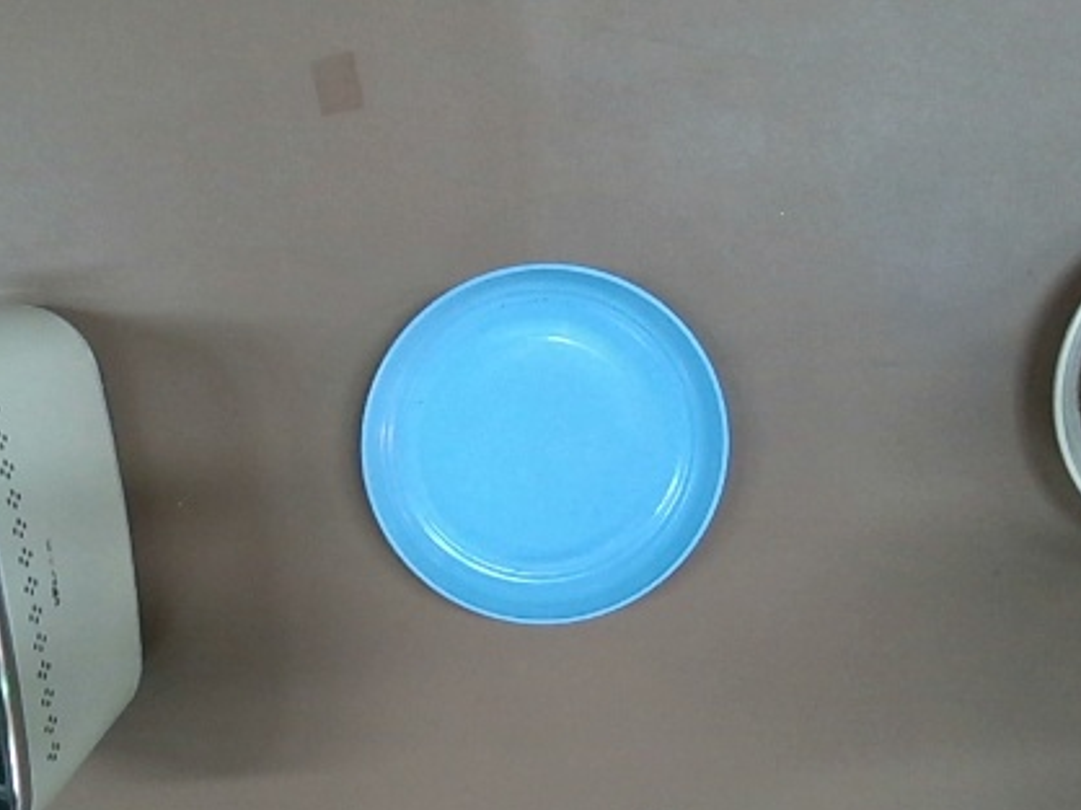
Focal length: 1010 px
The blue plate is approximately 19.8 cm in width.
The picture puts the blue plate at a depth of 55.4 cm.
